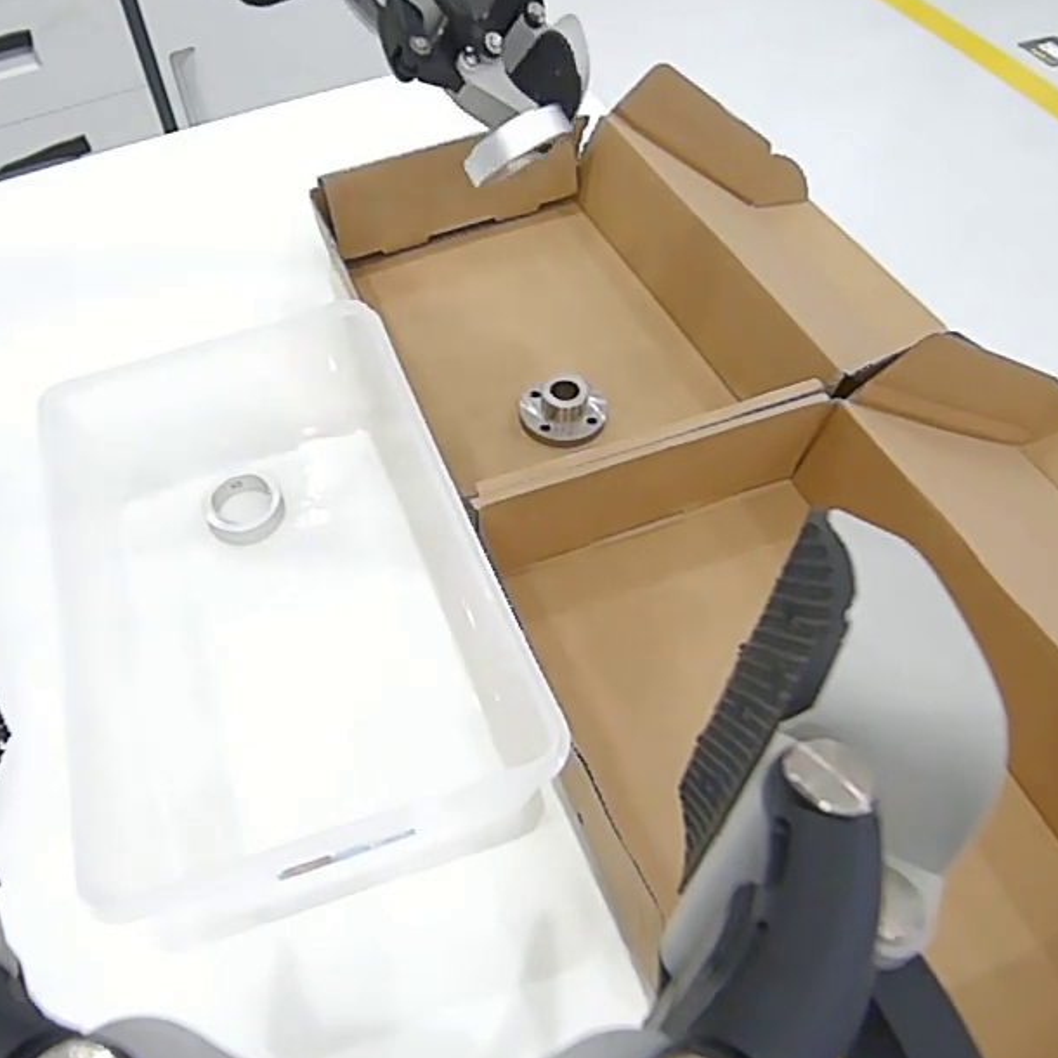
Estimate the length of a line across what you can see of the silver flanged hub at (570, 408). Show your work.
Physical size ≈ 5.5 cm
Edges: (519, 408), (606, 408)
Apparent size = 606 - 519 = 87 px
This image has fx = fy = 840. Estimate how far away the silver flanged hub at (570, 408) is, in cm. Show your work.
Distance = focal length * physical size / apparent size = 840 * 5.5 / 87 = 53.1 cm
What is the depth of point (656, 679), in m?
0.44
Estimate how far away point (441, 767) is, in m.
0.42
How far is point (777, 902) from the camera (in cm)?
6.9
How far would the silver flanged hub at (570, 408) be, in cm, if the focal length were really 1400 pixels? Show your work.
Distance = focal length * physical size / apparent size = 1400 * 5.5 / 87 = 88.5 cm
